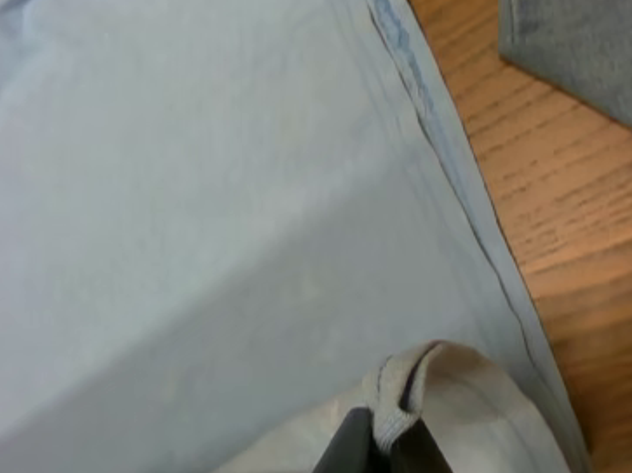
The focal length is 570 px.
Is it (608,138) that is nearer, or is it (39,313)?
(608,138)

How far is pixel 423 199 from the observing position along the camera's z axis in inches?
9.37

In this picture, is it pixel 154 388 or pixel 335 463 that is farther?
pixel 154 388

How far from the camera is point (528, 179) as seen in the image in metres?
0.219

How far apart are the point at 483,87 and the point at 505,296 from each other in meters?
0.087

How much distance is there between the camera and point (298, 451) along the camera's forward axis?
9.87 inches

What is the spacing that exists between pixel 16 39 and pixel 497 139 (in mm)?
302

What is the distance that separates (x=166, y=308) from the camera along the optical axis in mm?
297

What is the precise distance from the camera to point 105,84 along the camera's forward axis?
0.328m

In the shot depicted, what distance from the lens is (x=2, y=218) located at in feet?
1.175

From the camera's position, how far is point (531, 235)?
217 millimetres

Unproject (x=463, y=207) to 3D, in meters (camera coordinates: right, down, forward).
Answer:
(0.062, -0.012, 0.230)

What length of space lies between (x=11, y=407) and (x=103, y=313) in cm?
8.6

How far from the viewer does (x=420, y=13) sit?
245mm

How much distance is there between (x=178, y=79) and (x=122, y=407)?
0.173 metres

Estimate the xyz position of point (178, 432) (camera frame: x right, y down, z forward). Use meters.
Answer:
(-0.066, 0.096, 0.287)

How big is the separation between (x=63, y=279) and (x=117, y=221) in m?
0.049

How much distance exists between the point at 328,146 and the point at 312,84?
0.032 metres

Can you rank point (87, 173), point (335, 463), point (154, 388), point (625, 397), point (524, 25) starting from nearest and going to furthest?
point (335, 463)
point (625, 397)
point (524, 25)
point (154, 388)
point (87, 173)

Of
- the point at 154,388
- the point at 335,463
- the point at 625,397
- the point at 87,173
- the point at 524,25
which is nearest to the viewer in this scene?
the point at 335,463

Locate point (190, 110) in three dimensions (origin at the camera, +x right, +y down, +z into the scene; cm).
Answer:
(-6.3, -6.5, 29.9)

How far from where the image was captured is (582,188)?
0.209 m
